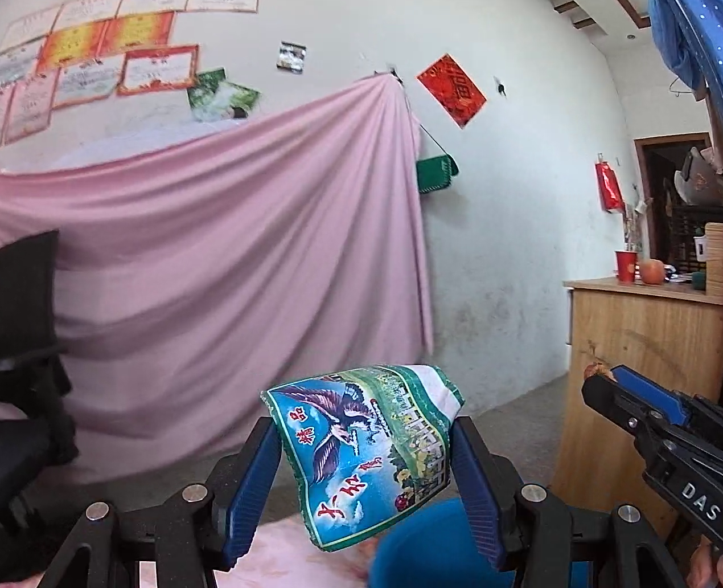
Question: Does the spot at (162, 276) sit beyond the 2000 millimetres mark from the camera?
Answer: No

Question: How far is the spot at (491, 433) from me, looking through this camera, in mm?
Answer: 1366 millimetres

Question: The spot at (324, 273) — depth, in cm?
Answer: 108 centimetres

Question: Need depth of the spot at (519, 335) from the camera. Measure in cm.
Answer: 165 centimetres

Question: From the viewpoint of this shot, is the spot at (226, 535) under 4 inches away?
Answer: Yes

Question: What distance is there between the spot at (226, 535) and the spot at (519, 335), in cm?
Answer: 180 centimetres

